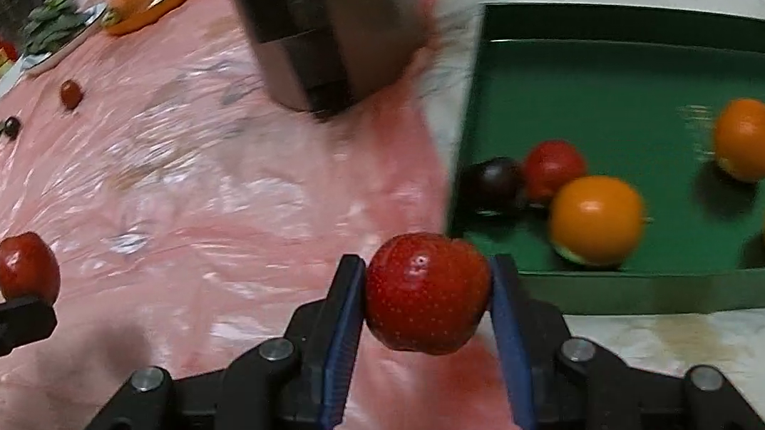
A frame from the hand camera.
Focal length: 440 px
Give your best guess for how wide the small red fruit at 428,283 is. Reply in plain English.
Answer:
The breadth of the small red fruit at 428,283 is about 3.1 cm.
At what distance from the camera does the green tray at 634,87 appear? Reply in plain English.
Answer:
Measured from the camera, the green tray at 634,87 is 26.6 cm away.
